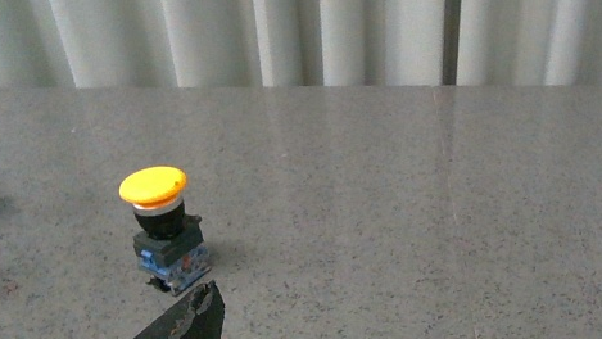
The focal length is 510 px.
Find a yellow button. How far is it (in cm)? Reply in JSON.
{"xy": [155, 186], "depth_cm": 29.8}
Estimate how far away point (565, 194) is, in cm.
43.3
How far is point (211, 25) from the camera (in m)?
0.666
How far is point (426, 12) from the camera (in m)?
0.638
